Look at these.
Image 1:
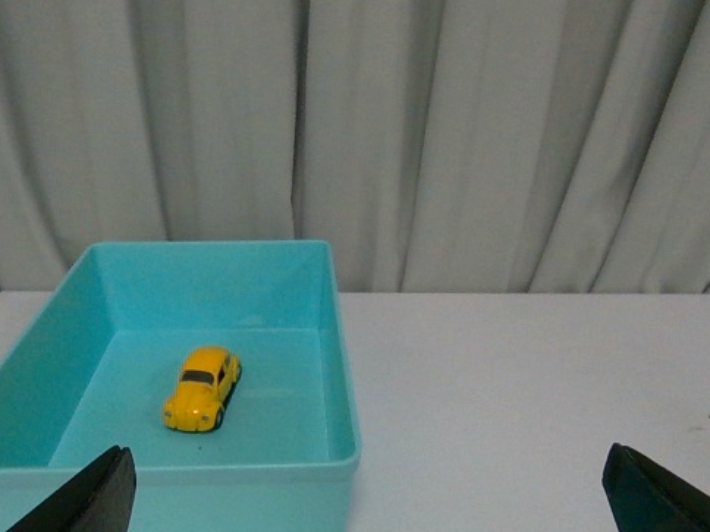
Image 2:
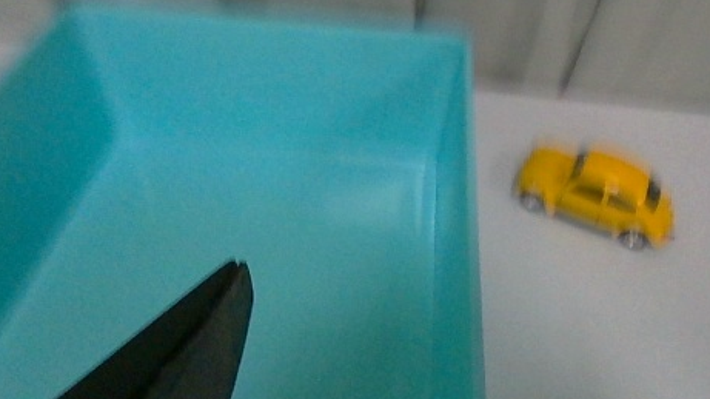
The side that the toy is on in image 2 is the right.
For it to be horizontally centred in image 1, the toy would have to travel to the right.
